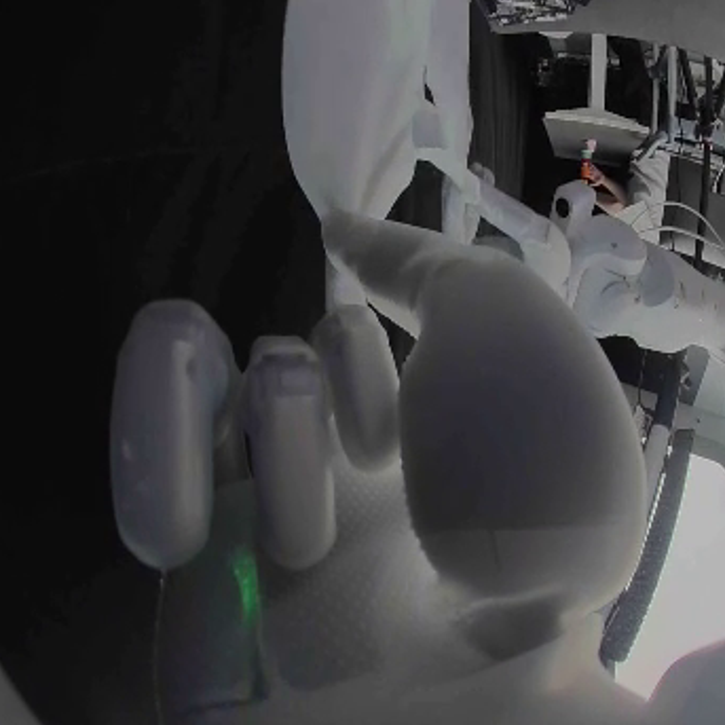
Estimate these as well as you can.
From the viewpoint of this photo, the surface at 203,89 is 0.324 metres away.
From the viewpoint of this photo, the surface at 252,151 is 0.424 metres away.
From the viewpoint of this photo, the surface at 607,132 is 0.885 metres away.
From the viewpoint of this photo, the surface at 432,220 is 0.962 metres away.
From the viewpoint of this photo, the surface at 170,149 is 0.323 metres away.
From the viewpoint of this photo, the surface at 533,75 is 1.652 metres away.
